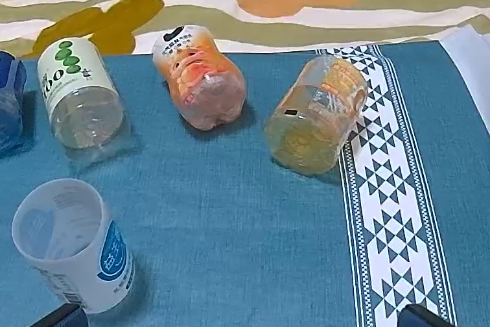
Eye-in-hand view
### If you had to point to where the cup isn't, would you point left or right of centre?
Right.

### If the robot turns its camera a little to the left, does the cup move toward the middle of the view?
Yes.

